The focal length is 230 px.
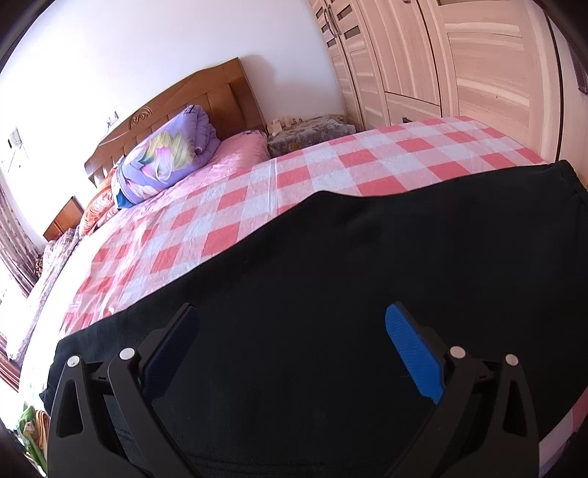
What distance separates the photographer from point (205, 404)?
13.7 cm

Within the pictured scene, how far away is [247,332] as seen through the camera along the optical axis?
176 millimetres

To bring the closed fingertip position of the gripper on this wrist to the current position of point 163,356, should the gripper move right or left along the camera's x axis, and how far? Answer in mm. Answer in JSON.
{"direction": "left", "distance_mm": 50}

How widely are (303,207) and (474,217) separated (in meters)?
0.180

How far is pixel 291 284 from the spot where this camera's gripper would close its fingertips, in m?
0.065

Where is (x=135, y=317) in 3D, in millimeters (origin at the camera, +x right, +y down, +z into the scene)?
(-194, 93, 219)

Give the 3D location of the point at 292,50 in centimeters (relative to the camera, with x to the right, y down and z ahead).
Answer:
(-0.3, -139.2, 121.7)

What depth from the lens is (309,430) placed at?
0.109 meters

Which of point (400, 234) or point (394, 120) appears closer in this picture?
point (400, 234)

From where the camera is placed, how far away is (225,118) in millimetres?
1379

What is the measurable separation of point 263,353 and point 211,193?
0.382 metres

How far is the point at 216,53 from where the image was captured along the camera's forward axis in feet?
3.841

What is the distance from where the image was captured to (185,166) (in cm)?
102.6

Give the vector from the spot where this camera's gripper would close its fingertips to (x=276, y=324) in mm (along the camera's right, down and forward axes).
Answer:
(-13, 32, 44)

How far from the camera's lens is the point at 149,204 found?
104.3 centimetres

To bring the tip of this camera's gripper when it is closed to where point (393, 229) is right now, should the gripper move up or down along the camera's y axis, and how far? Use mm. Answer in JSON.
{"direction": "up", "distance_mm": 46}

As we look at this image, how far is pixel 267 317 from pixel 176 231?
0.975ft

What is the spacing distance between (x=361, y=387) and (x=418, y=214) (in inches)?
6.19

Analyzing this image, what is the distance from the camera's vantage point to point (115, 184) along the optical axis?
106.6cm

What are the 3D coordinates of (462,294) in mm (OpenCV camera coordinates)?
(127, 39, 131)

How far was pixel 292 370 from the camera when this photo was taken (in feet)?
0.473

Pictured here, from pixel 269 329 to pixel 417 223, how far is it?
16.0 centimetres

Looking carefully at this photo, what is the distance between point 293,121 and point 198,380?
1.751 metres

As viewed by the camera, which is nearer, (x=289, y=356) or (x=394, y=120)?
(x=289, y=356)

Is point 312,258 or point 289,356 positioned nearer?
point 289,356

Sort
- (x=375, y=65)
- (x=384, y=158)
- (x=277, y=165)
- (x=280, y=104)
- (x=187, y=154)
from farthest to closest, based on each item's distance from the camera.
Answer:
(x=280, y=104)
(x=187, y=154)
(x=375, y=65)
(x=277, y=165)
(x=384, y=158)

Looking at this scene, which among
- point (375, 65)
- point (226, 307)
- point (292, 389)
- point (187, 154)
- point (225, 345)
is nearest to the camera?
point (292, 389)
